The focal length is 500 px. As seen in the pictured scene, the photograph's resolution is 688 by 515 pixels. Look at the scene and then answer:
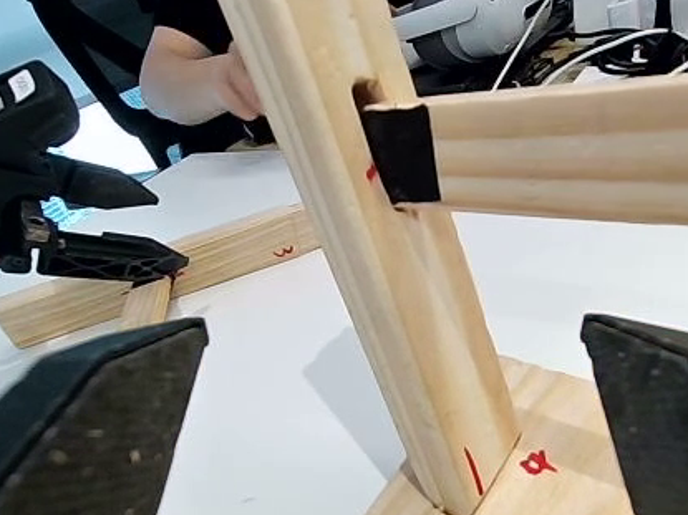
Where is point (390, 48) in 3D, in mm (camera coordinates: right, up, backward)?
(12, 51, -128)

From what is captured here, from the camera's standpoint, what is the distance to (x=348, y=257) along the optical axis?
12.5cm

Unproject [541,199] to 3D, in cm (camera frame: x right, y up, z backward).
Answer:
(4.0, 1.2, -9.9)

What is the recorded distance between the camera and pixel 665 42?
0.406 meters

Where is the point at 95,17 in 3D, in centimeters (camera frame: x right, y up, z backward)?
(-50.7, 49.1, -113.7)

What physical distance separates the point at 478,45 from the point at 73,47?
0.934m

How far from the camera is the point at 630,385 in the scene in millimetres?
79

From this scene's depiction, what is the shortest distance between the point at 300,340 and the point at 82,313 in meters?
0.187

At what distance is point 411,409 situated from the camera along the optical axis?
135 mm

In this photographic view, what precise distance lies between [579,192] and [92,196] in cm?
32.1

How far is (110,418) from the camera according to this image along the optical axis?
70 millimetres

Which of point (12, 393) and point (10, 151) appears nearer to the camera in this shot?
point (12, 393)

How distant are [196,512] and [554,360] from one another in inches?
6.56

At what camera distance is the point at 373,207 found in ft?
0.403

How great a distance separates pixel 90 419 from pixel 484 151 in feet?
0.274

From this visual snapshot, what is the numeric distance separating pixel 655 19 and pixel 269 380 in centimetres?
45.1

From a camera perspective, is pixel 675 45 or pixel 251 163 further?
pixel 251 163

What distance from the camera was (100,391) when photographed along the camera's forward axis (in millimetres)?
68

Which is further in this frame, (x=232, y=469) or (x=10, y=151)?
(x=10, y=151)

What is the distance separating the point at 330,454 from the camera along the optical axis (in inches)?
8.31

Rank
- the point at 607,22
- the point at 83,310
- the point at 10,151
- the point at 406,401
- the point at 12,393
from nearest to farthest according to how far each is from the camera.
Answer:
the point at 12,393, the point at 406,401, the point at 10,151, the point at 83,310, the point at 607,22

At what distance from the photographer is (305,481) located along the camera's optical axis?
0.204 m

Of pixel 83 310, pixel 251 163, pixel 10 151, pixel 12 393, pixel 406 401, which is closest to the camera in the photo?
pixel 12 393
